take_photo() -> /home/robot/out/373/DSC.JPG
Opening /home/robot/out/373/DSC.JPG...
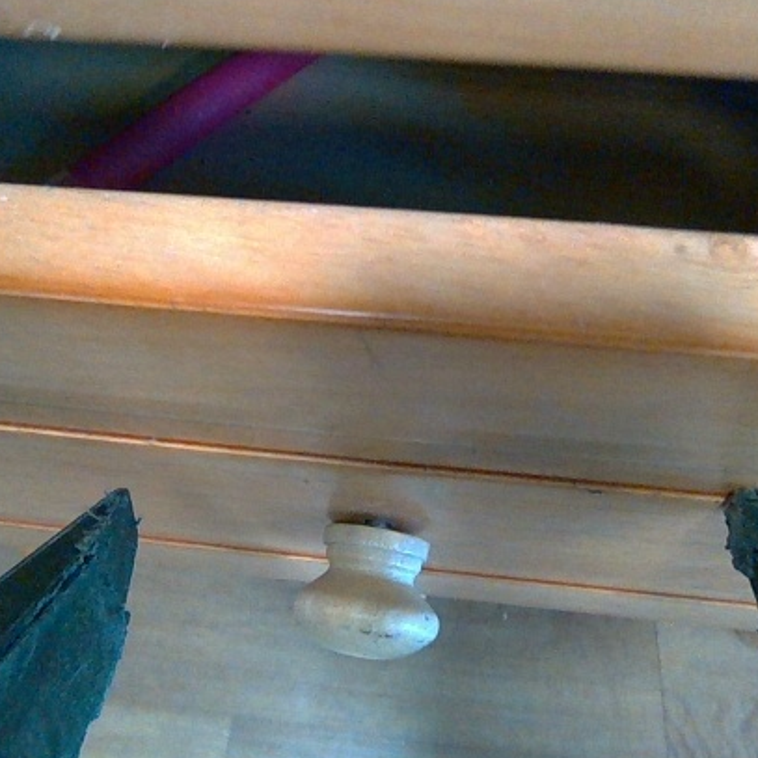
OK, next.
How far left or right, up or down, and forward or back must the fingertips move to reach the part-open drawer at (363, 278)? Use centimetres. 0.8 cm left, then 4.0 cm up, then 1.3 cm back
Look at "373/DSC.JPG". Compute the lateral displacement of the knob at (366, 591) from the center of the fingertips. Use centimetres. 0.8 cm left
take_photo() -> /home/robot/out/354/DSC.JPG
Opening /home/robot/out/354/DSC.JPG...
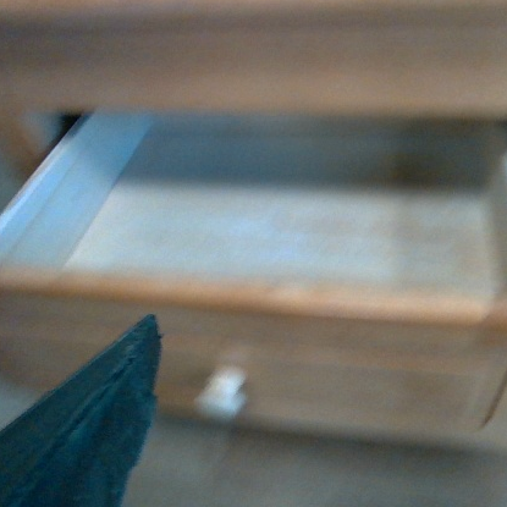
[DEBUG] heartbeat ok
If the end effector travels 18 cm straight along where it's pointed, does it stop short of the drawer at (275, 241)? yes
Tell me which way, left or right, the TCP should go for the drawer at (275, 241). left
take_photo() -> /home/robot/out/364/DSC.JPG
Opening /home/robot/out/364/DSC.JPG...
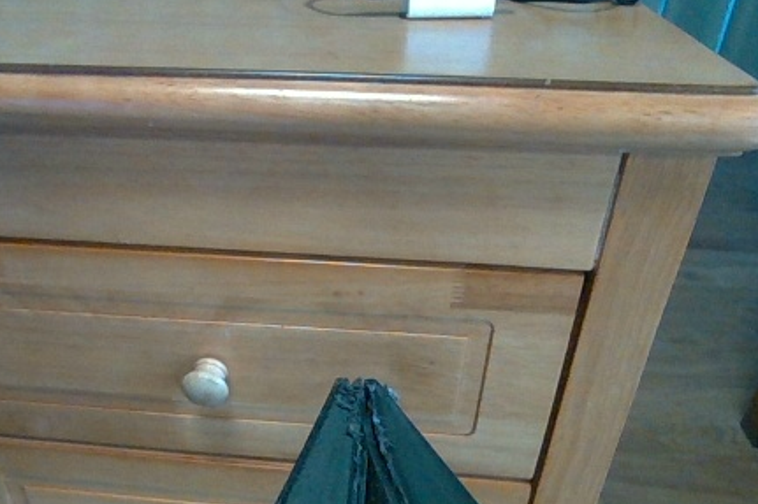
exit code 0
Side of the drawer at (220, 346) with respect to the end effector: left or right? left
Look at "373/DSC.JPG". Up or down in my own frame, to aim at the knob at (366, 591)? down
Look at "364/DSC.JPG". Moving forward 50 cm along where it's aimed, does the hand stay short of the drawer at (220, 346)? no
